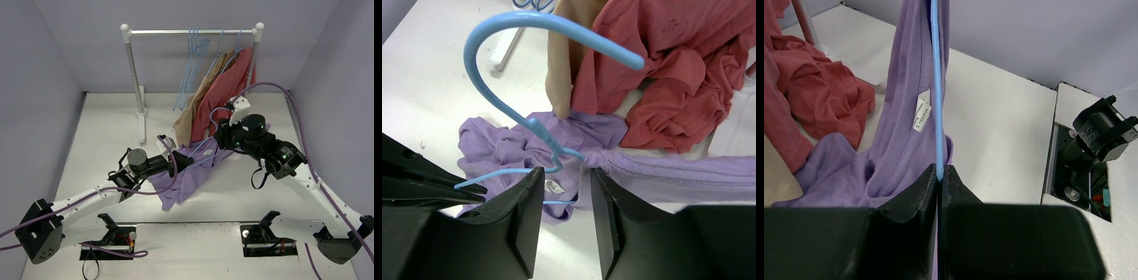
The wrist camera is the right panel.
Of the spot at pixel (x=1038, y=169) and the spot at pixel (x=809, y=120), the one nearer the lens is the spot at pixel (x=809, y=120).
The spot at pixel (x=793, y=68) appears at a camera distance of 357 mm.
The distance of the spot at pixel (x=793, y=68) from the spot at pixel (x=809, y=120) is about 86 mm.
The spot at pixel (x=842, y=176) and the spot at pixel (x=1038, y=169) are 351 mm apart.
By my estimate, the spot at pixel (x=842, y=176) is 331 mm from the camera.
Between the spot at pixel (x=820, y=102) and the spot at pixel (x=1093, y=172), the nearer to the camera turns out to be the spot at pixel (x=820, y=102).
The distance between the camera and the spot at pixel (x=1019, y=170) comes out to 437 mm.
